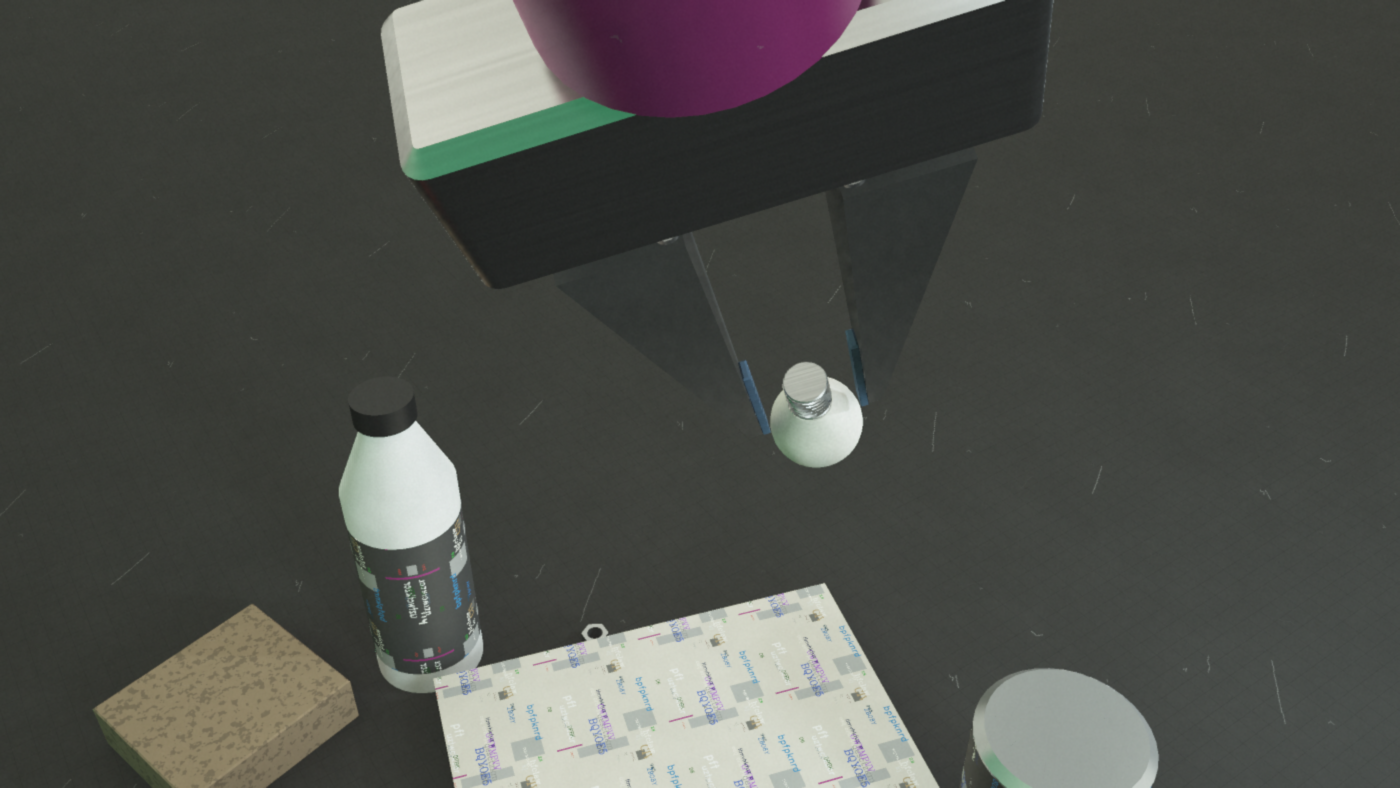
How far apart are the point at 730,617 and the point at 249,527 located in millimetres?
310

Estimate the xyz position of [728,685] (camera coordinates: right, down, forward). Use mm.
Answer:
(15, 149, 638)

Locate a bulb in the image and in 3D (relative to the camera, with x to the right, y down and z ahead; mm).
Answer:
(815, 417), at (30, 6, 327)

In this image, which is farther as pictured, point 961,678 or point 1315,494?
point 1315,494

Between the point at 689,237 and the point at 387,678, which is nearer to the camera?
the point at 689,237

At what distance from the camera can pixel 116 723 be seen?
0.615 metres

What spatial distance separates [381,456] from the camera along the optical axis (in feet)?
1.916

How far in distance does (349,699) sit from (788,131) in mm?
525

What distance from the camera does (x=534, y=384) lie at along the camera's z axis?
0.886 m

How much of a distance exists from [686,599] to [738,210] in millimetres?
529

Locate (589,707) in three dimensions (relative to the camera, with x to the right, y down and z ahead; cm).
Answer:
(-5.5, 15.7, 62.7)

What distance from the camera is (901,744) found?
1.996ft

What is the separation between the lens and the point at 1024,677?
0.533 m

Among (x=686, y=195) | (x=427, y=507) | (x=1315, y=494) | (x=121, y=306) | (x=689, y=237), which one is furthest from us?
(x=121, y=306)

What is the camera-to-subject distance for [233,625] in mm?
666

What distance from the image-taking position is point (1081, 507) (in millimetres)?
782

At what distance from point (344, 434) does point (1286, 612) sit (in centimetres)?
59.5

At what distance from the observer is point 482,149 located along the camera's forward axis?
18.5 centimetres
